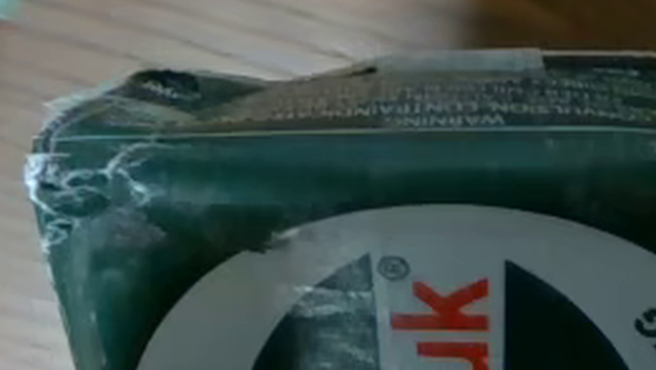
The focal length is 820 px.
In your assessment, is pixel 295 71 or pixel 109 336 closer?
pixel 109 336

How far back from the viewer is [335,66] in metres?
0.14

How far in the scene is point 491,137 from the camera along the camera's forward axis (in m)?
0.06

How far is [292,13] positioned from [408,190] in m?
0.09

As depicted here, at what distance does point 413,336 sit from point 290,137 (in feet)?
0.06

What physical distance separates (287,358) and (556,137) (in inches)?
1.12

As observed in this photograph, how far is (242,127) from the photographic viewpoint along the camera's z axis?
65 millimetres

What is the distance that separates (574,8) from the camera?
5.00 inches

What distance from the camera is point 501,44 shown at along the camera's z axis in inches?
5.19

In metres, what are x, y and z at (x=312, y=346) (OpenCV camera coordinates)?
(-0.001, 0.013, 0.068)

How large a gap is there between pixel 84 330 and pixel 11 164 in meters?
0.10

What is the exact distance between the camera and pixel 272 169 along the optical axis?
0.06 metres

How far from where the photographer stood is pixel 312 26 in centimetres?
14.1

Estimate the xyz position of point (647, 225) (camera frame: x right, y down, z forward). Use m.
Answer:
(0.024, 0.003, 0.059)

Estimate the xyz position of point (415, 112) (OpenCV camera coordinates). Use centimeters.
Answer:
(0.7, -0.6, 6.5)

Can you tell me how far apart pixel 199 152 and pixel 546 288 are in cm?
2.9

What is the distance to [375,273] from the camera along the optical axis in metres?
0.06

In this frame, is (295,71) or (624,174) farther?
(295,71)

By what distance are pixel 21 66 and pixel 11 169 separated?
0.068 feet

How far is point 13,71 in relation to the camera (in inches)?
6.30
